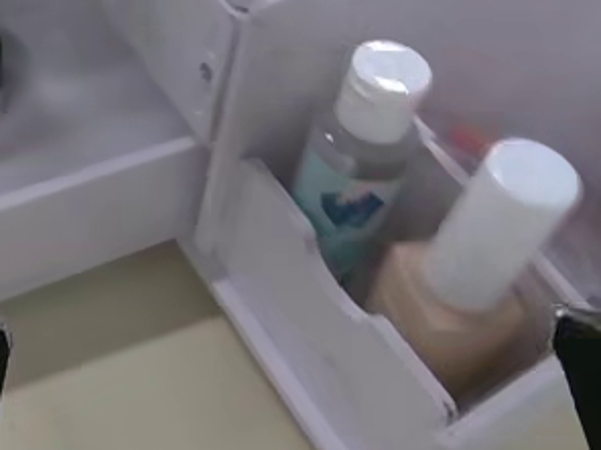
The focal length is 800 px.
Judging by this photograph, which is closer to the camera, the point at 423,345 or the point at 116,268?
the point at 423,345

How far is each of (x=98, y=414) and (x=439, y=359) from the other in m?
0.111

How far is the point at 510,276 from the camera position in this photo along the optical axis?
0.222 metres

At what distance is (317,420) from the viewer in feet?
0.866

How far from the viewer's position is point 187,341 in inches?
11.12

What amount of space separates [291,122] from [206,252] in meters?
0.060

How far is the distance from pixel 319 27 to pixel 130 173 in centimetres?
7.5

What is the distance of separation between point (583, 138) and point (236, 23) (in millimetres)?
198

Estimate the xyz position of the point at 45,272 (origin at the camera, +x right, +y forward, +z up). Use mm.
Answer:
(-88, 271, -17)

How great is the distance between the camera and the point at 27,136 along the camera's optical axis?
0.316 m

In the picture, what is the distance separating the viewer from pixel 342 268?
26.7 centimetres

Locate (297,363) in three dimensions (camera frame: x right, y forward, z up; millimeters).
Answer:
(-1, 267, -46)

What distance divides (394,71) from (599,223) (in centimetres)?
16.6

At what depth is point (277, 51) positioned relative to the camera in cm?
23.9

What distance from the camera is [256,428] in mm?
268

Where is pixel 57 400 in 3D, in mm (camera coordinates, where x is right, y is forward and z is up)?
(-80, 255, -58)

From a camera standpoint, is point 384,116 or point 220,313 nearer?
point 384,116

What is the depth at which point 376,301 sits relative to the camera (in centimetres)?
24.7

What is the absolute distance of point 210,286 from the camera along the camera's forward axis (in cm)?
29.2

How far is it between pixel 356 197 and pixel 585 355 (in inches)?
5.92
